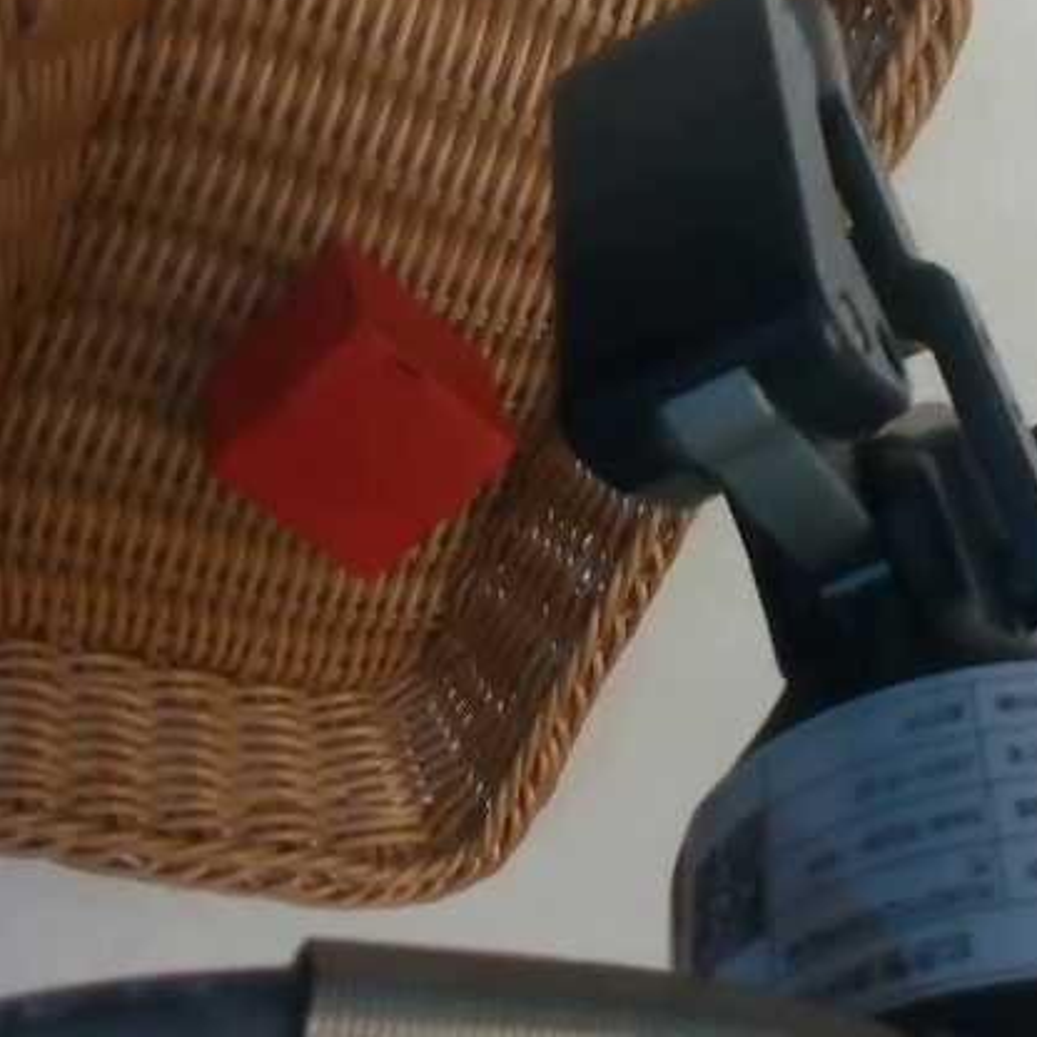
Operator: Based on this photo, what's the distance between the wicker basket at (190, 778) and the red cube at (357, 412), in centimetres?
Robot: That's roughly 13.0 cm.
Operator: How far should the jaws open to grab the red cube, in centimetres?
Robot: Approximately 6.8 cm.
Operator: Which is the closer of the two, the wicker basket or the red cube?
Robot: The red cube, it seems.
